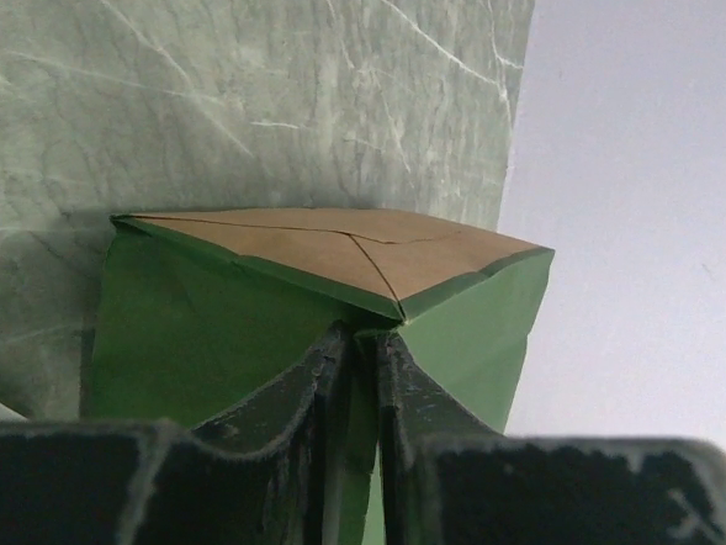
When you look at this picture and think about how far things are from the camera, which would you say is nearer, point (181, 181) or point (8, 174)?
point (8, 174)
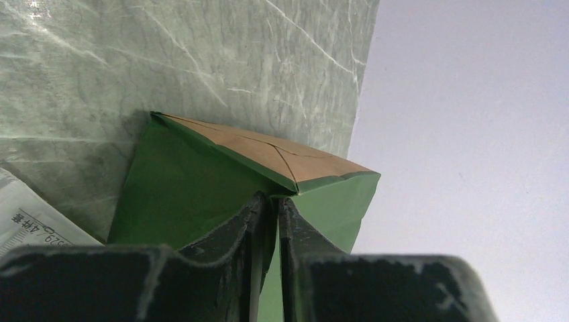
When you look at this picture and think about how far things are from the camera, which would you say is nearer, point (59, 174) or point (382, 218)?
point (59, 174)
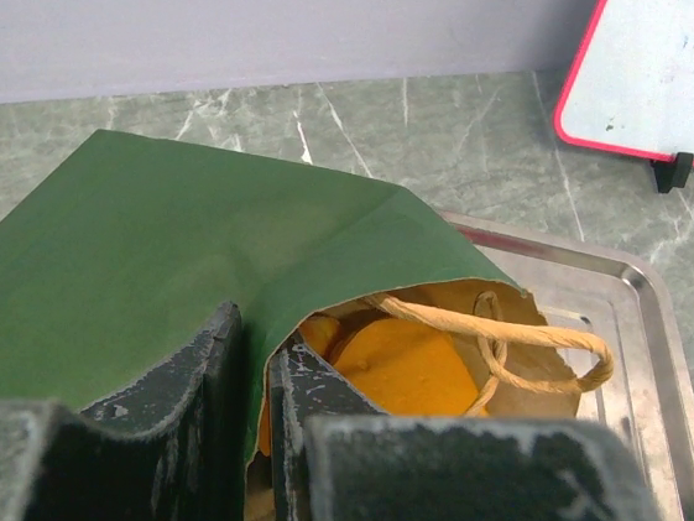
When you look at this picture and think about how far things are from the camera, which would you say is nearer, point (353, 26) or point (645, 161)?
point (353, 26)
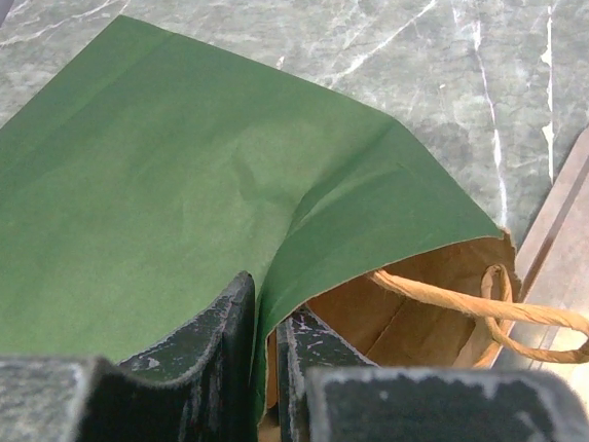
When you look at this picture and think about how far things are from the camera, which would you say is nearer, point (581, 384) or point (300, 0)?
point (581, 384)
